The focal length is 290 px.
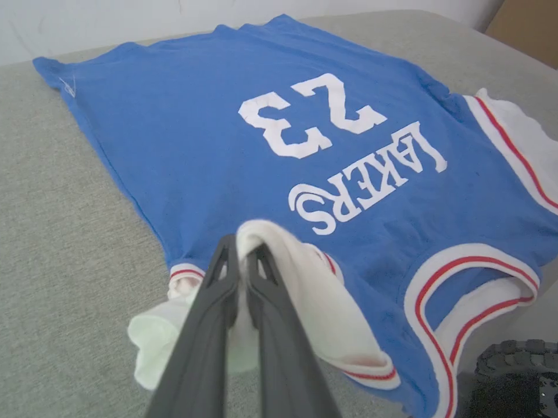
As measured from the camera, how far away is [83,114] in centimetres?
23.4

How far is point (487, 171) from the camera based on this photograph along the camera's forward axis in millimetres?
275

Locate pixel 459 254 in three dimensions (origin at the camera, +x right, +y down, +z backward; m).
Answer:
(0.136, 0.035, -0.223)

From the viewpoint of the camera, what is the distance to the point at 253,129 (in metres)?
0.250

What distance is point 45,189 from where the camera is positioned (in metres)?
0.191

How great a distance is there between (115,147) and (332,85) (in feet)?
0.730

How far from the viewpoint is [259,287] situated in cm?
7.6

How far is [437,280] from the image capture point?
0.681 ft

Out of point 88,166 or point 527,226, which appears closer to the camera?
point 88,166

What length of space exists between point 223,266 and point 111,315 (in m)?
0.115

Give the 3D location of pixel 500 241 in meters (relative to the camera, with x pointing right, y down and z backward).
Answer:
(0.178, 0.027, -0.239)

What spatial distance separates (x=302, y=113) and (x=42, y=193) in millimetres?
224

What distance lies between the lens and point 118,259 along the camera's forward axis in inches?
6.79

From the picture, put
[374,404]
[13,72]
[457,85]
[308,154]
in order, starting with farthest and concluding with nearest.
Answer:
1. [457,85]
2. [13,72]
3. [308,154]
4. [374,404]

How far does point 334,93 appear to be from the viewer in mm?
301

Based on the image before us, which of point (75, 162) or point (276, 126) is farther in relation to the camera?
point (276, 126)

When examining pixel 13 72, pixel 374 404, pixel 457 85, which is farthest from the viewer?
pixel 457 85

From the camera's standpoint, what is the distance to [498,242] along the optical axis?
0.237 m

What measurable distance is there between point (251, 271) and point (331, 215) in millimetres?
140

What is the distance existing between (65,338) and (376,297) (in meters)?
0.182

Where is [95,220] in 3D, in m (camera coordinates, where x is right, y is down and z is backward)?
(-0.126, 0.008, -0.184)

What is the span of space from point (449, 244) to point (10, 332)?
0.971 feet

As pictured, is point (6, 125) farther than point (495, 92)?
No
